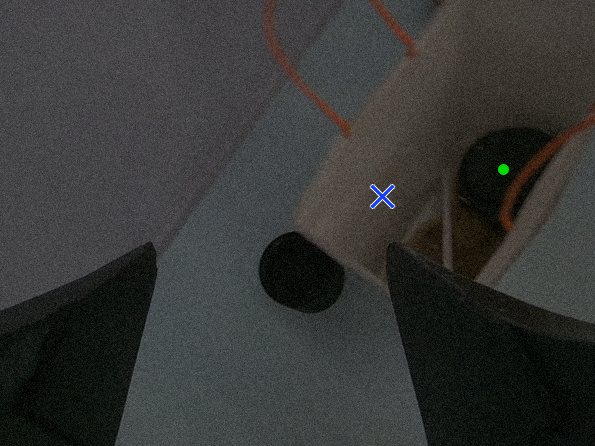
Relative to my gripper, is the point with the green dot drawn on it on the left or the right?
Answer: right
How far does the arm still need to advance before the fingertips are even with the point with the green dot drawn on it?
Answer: 17.4 cm
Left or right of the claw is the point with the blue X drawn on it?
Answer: right
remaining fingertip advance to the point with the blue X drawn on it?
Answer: 16.6 cm
